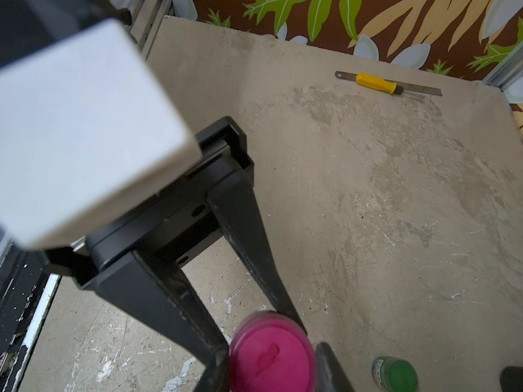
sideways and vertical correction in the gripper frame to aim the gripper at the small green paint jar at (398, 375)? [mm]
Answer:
131 right, then 160 down
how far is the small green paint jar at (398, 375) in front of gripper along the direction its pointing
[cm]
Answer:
9.8
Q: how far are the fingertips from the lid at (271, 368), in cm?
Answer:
0.6
